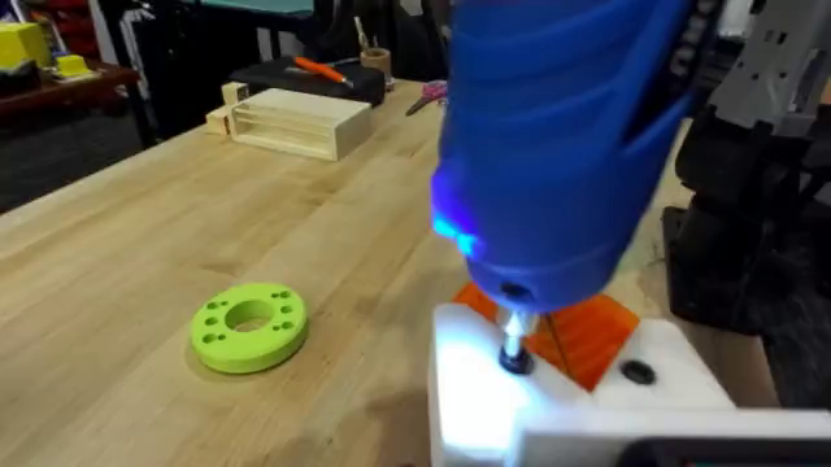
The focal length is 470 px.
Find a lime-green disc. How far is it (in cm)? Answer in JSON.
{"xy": [249, 331], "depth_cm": 38.4}
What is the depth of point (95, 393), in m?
0.34
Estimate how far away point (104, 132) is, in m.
2.90
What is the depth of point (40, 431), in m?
0.31
